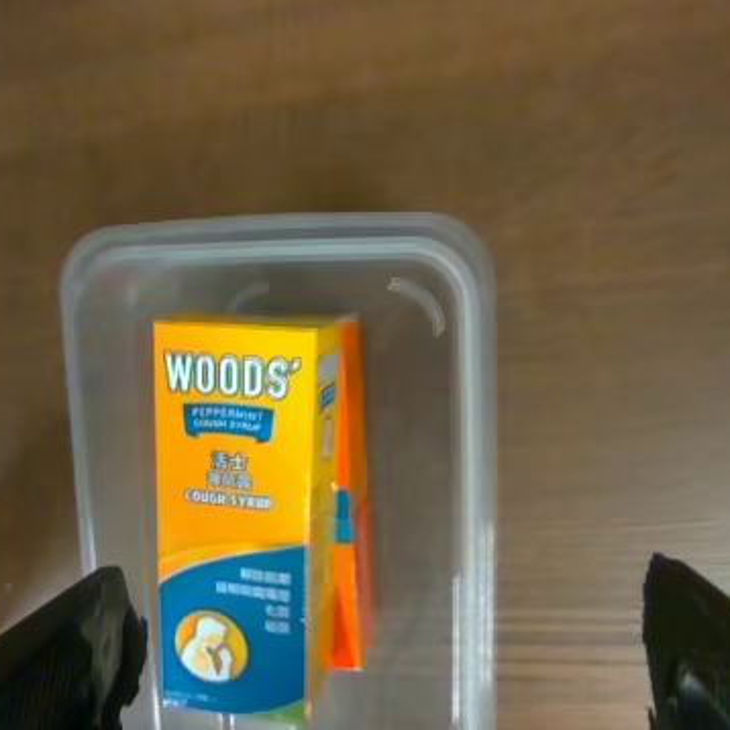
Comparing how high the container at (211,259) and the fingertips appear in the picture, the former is higher.
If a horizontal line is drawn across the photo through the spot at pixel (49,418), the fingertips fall below it.
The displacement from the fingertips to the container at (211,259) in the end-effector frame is 4.7 cm to the left, 1.5 cm up and 12.6 cm forward.
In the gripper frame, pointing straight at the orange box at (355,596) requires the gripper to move down.
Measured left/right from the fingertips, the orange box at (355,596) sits 0.3 cm to the left.
